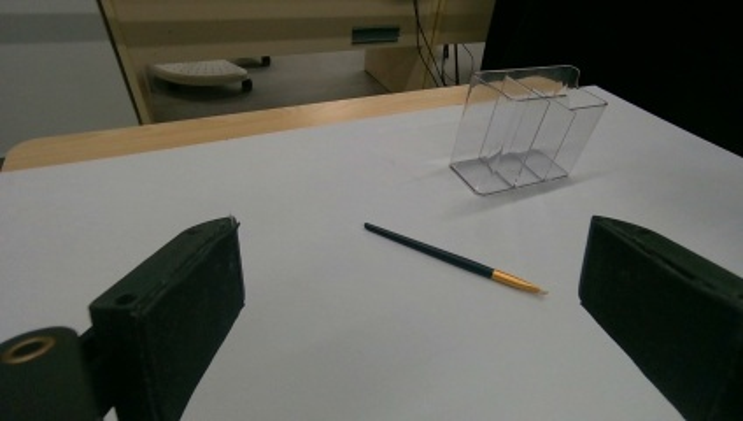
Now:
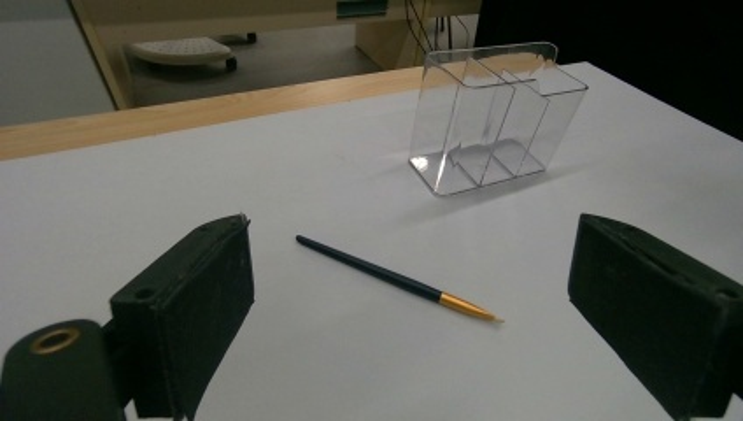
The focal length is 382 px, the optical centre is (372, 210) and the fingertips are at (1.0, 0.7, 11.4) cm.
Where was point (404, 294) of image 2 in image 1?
[459, 271]
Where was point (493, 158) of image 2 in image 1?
[524, 165]
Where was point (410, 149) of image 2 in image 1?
[452, 156]
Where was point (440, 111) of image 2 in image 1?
[480, 123]
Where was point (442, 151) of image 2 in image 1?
[479, 158]
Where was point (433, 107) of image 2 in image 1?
[475, 119]
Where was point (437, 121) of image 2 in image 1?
[475, 132]
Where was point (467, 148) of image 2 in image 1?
[506, 154]
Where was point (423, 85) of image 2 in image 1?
[468, 99]
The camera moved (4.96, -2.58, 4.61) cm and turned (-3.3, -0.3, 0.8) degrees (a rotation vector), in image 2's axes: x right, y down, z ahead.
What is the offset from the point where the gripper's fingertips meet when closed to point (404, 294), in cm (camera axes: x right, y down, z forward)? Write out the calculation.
Same point in image 1: (459, 271)
Lens distortion: small
Without the rotation = (459, 271) rotated by (3.3, 0.3, -0.8) degrees = (461, 247)
Disparity in x = 461 - 404 = 57 px
Pixels from centre = 461 - 372 = 89 px
Depth = (focal length * move right - pixels from centre * move ahead) / disparity = (382 * 4.96 - 89 * 4.61) / 57 = (1894.72 - 410.29) / 57 = 1484.43 / 57 = 26.0 cm
Right of the camera = (x - centre x) * depth / focal length = (404 - 372) * 26.0 / 382 = 2.2 cm
Down from the camera = (y - centre y) * depth / focal length = (294 - 210) * 26.0 / 382 = 5.7 cm
Offset = (right, down, depth) - fingertips = (2.2, 5.7, 26.0) - (1.0, 0.7, 11.4) = (1.2, 5.0, 14.6) cm
Would closing now pinch that exact spot? no
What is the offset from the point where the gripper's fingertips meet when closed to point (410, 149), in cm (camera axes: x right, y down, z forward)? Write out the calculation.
Same point in image 1: (452, 156)
Lens distortion: small
Without the rotation = (452, 156) rotated by (3.3, 0.3, -0.8) degrees = (454, 132)
Disparity in x = 454 - 410 = 44 px
Pixels from centre = 454 - 372 = 82 px
Depth = (focal length * move right - pixels from centre * move ahead) / disparity = (382 * 4.96 - 82 * 4.61) / 44 = (1894.72 - 378.02) / 44 = 1516.7 / 44 = 34.5 cm
Right of the camera = (x - centre x) * depth / focal length = (410 - 372) * 34.5 / 382 = 3.4 cm
Down from the camera = (y - centre y) * depth / focal length = (149 - 210) * 34.5 / 382 = -5.5 cm
Offset = (right, down, depth) - fingertips = (3.4, -5.5, 34.5) - (1.0, 0.7, 11.4) = (2.4, -6.2, 23.1) cm
Would closing now pinch that exact spot? no
